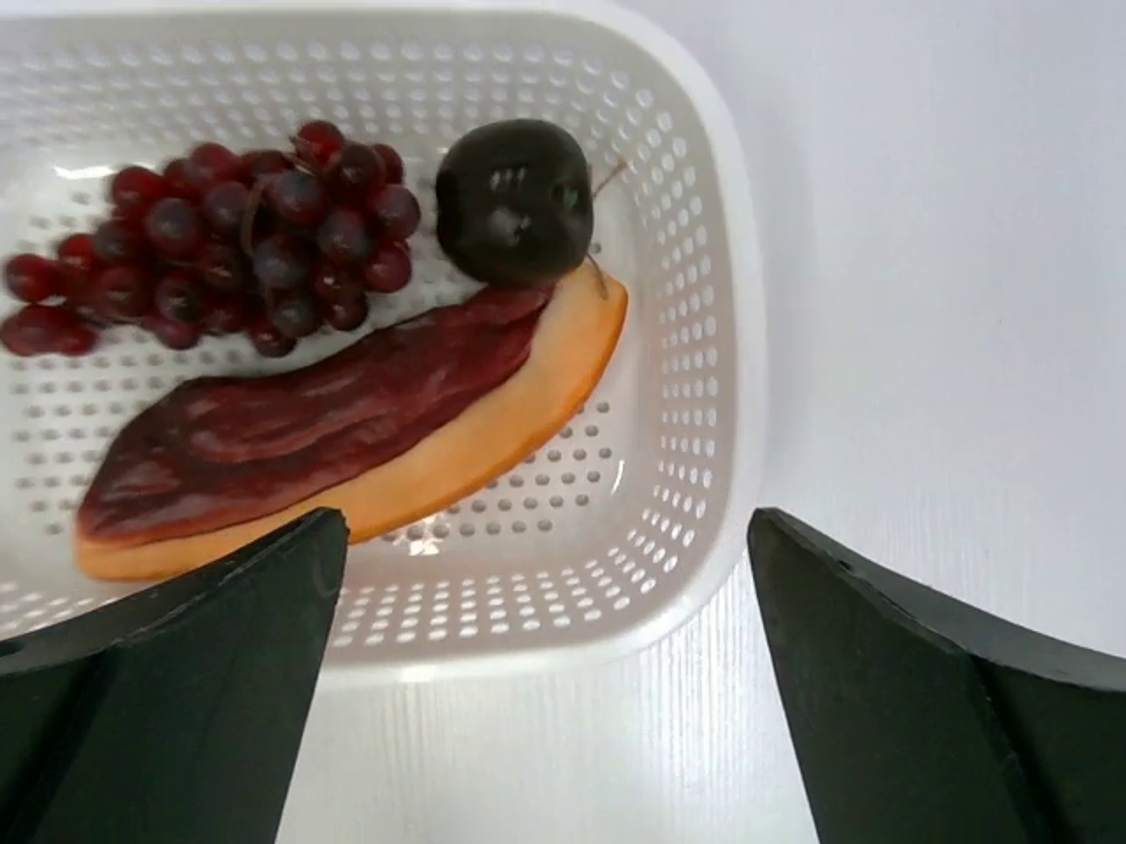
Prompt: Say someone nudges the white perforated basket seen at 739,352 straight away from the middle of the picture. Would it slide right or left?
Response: Right.

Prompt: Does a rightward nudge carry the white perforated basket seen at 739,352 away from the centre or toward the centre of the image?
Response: Away from the centre.

